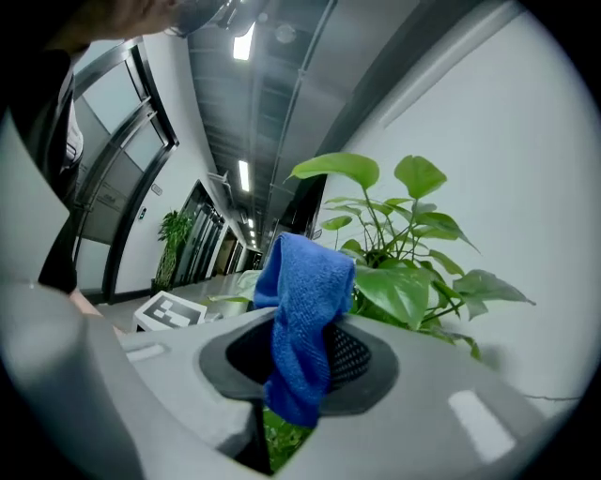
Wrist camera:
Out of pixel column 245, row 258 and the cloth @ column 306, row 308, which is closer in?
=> The cloth @ column 306, row 308 is the nearer one.
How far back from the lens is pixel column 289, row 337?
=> Approximately 7.3 cm.
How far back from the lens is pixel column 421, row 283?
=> Estimated at 13.8 cm.
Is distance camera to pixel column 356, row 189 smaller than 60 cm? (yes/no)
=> No.
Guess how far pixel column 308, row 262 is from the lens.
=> I'd estimate 8.6 cm.
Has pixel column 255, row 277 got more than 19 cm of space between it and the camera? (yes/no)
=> Yes.
